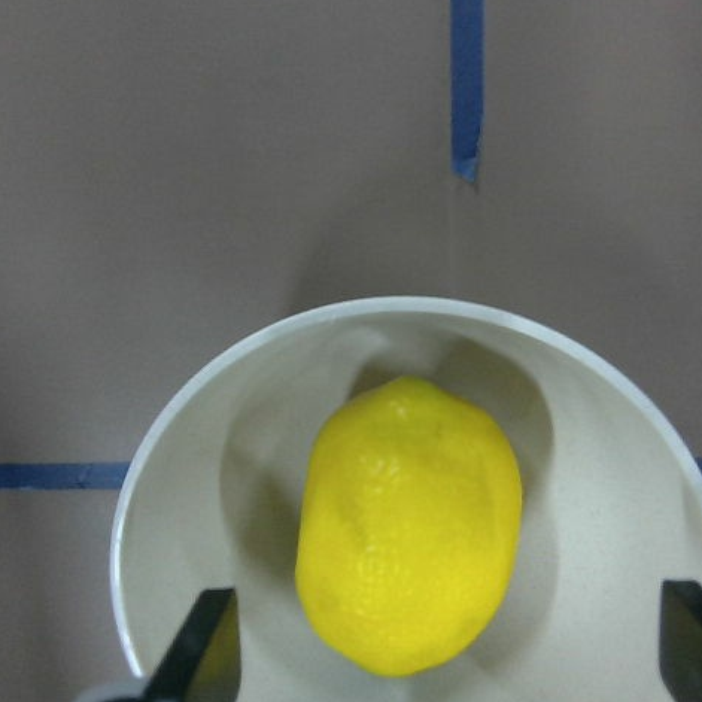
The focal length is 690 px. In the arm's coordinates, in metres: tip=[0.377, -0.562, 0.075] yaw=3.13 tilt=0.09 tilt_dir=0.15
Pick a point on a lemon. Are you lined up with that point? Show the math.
Lemon: pixel (412, 503)
Going straight down, the gripper lands at: (446, 557)
Gap right in the picture ~ -0.008 m
Gap up in the picture ~ 0.015 m
Picture right, in the arm's axes = (cos(yaw), sin(yaw)) = (cos(3.13), sin(3.13)) = (-1.000, 0.012)
Picture up, in the arm's axes = (-sin(yaw), cos(yaw)) = (-0.012, -1.000)
Move = gap right * picture right + gap up * picture up = -0.008 * (-1.000, 0.012) + 0.015 * (-0.012, -1.000) = (0.008, -0.015) m
Target = tip + move = (0.377, -0.562) + (0.008, -0.015) = (0.385, -0.577) m
Length of the move = sqrt(0.008**2 + (-0.015)**2) = 0.017 m
Lined up (within 0.02 m)? 0.017 < 0.02, so yes
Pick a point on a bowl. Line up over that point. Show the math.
Bowl: pixel (620, 517)
Going straight down, the gripper lands at: (446, 557)
Gap right in the picture ~ 0.051 m
Gap up in the picture ~ 0.002 m
Picture right, in the arm's axes = (cos(yaw), sin(yaw)) = (cos(3.13), sin(3.13)) = (-1.000, 0.012)
Picture up, in the arm's axes = (-sin(yaw), cos(yaw)) = (-0.012, -1.000)
Move = gap right * picture right + gap up * picture up = 0.051 * (-1.000, 0.012) + 0.002 * (-0.012, -1.000) = (-0.051, -0.001) m
Target = tip + move = (0.377, -0.562) + (-0.051, -0.001) = (0.326, -0.563) m
Length of the move = sqrt((-0.051)**2 + (-0.001)**2) = 0.051 m
Lined up before moving (within 0.02 m)? 0.051 >= 0.02, so no
